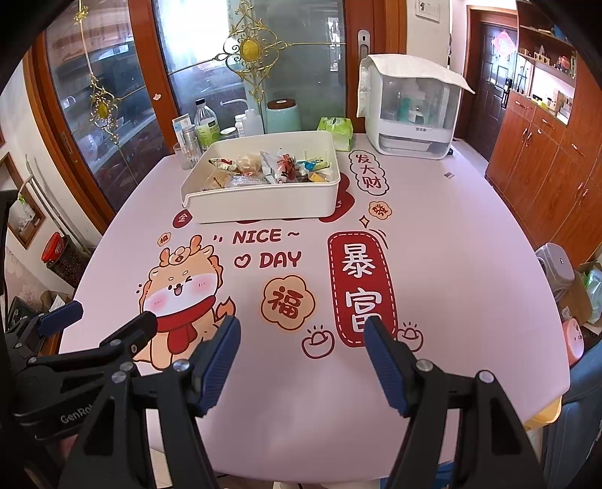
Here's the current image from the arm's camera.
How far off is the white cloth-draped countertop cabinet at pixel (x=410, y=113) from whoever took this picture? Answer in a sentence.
Relative to the camera, the white cloth-draped countertop cabinet at pixel (x=410, y=113) sits at a depth of 47.4 centimetres.
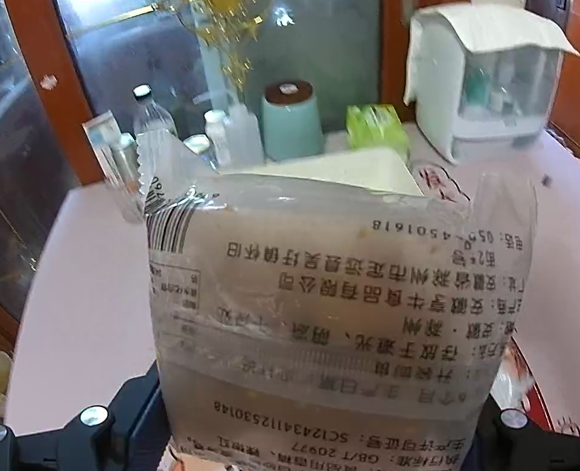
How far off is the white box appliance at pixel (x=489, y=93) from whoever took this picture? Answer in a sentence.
Relative to the camera, the white box appliance at pixel (x=489, y=93) sits at a depth of 55.7 centimetres.
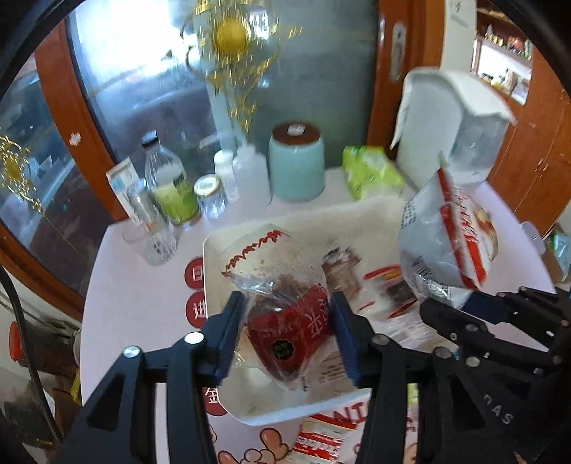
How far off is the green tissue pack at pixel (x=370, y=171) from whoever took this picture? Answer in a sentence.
Relative to the camera, the green tissue pack at pixel (x=370, y=171) sits at a depth of 37.9 centimetres.
